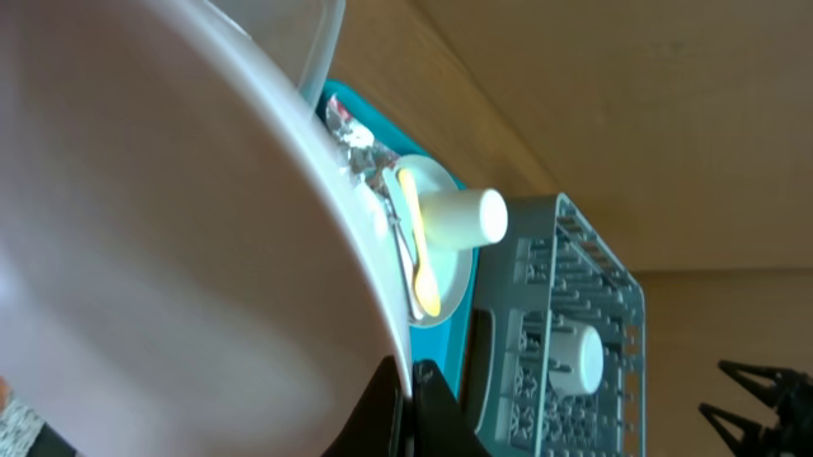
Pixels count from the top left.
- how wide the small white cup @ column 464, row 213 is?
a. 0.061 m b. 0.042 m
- a
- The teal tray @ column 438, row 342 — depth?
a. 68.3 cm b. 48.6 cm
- b
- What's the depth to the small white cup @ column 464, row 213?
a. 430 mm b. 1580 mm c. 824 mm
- a
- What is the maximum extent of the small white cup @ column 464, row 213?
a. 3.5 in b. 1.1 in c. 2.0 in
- a
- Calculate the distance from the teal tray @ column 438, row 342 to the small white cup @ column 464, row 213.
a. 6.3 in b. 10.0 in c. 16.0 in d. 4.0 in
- a
